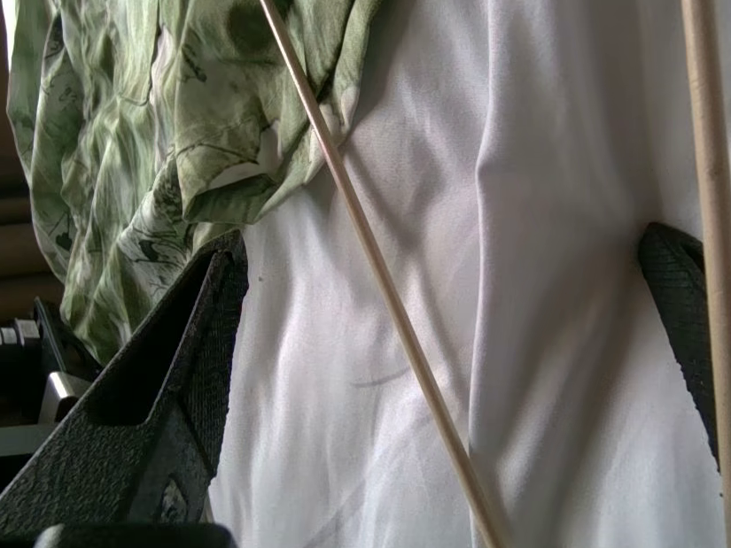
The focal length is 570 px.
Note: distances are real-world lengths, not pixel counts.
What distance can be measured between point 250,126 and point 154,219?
8.6 cm

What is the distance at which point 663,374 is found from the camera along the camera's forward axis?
3.77 inches

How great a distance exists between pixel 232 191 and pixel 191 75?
0.056 meters

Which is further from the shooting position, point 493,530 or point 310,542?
point 310,542

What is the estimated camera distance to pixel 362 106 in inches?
6.13

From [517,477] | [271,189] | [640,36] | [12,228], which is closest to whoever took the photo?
[640,36]

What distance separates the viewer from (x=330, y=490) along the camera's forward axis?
0.201 m

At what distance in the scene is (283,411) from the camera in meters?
0.227

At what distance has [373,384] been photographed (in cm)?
17.1

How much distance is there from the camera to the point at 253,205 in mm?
195

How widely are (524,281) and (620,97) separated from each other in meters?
0.040

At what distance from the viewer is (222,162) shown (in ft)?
0.662

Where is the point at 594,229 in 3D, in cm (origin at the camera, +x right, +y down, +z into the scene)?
(4.3, -0.8, 10.3)

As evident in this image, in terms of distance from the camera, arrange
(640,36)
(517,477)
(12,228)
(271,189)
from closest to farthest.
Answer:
(640,36), (517,477), (271,189), (12,228)

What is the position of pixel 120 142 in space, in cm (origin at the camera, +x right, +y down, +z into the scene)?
(-15.1, -8.2, 36.2)

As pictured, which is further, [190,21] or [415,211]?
[190,21]

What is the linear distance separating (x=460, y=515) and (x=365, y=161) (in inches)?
3.81

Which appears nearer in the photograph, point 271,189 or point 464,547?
point 464,547

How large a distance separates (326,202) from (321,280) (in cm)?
2.8

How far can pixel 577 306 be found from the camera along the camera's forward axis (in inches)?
4.25

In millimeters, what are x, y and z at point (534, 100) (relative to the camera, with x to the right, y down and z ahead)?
(33, -33, 107)

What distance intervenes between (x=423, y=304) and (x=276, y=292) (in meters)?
0.093

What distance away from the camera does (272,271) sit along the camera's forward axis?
226 mm
